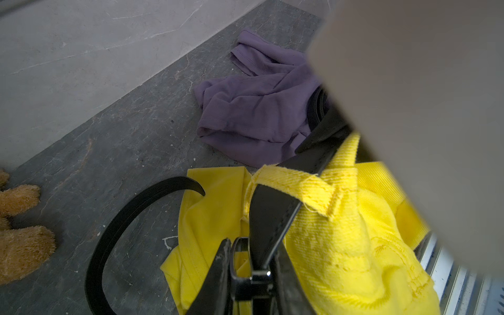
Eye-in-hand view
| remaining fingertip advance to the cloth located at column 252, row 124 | 31.8 cm |
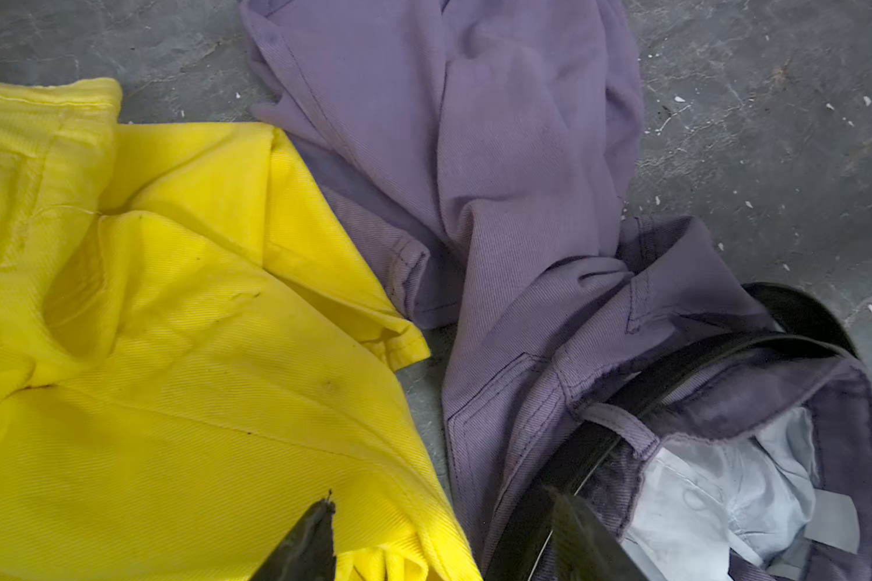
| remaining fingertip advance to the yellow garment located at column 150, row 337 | 10.0 cm |
